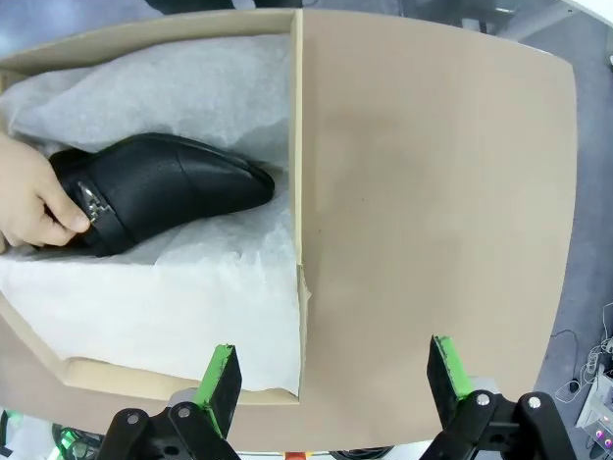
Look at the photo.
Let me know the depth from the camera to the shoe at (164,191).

The camera is 29 centimeters from the shoe at (164,191).

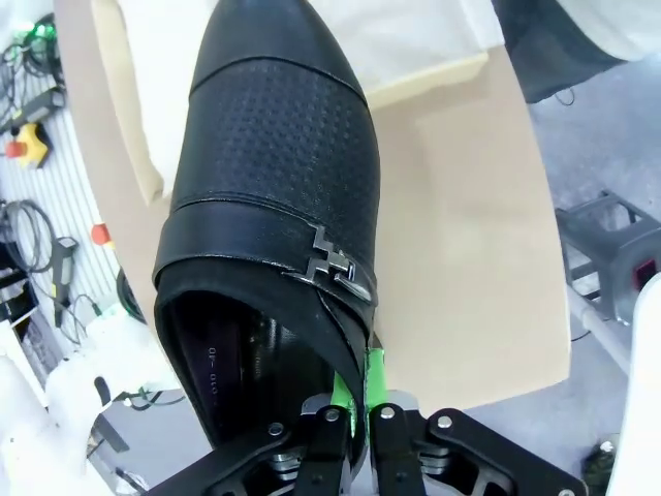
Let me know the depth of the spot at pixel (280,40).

The camera is 14 centimeters from the spot at pixel (280,40).

